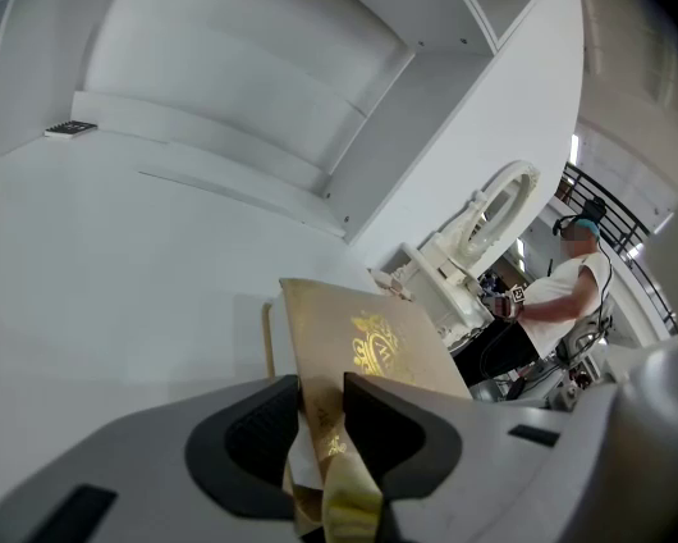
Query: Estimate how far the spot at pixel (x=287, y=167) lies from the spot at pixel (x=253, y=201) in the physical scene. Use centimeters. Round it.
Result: 22 cm
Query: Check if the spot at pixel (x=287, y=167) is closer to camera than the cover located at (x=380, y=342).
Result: No
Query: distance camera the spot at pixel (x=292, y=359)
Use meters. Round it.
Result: 0.11 m
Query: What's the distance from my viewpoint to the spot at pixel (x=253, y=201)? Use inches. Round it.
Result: 12 in
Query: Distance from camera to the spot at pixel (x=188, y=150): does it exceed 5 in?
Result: Yes
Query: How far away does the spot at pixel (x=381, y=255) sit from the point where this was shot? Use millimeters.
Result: 922 mm
